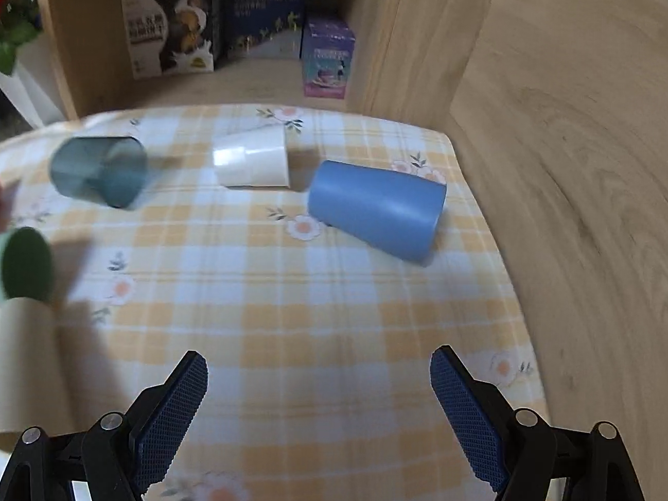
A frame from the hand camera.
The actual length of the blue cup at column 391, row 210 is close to 4.1 inches.
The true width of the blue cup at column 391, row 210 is 2.4 inches.
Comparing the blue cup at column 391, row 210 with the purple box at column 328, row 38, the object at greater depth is the purple box.
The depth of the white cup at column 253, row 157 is 10.3 inches.
